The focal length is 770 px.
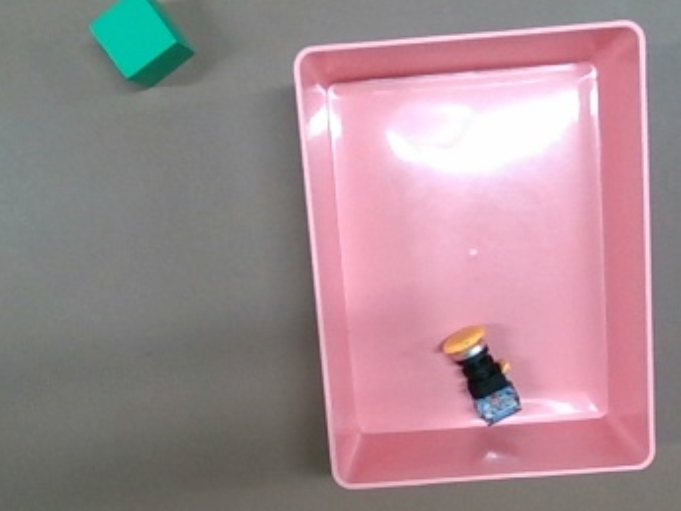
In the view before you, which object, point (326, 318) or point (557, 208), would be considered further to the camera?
point (557, 208)

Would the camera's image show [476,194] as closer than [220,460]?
Yes

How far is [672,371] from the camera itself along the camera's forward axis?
625mm

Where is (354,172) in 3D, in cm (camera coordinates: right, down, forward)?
(1.2, -6.8, 64.2)

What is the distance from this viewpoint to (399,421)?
2.159 feet

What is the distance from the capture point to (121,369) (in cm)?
67.8

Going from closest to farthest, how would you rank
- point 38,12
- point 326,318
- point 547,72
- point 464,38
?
point 464,38, point 326,318, point 547,72, point 38,12

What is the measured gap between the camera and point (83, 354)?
0.680m

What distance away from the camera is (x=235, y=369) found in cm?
66.7

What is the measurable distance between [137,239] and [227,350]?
0.121m

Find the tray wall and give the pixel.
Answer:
(330, 241)

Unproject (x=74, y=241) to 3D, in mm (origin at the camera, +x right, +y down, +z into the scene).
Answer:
(-225, -10, 672)

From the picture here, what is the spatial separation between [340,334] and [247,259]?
0.104 m

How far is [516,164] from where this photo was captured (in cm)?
62.6

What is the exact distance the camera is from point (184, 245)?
2.172ft

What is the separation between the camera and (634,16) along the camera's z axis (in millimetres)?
605

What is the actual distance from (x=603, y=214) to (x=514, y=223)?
73 mm

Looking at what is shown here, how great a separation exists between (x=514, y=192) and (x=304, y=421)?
26.6cm
